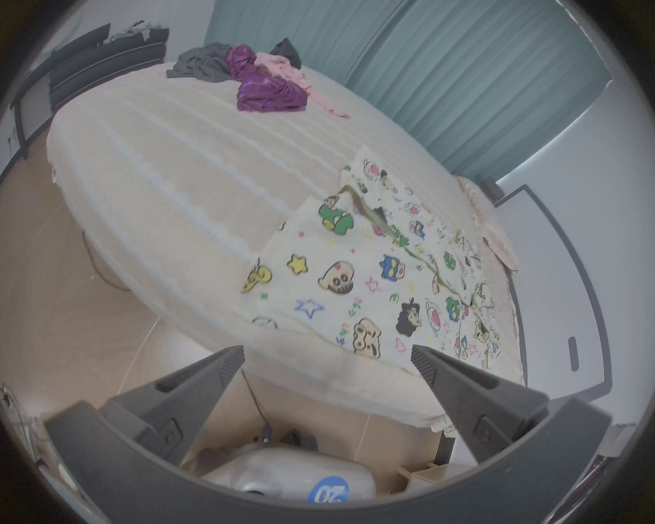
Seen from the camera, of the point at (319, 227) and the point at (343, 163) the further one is the point at (343, 163).
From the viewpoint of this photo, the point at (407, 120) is 113.4 cm away.
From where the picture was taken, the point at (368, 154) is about 35.5 cm away.
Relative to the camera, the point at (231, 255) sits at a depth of 16.5 cm.
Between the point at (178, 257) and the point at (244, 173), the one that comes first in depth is the point at (178, 257).
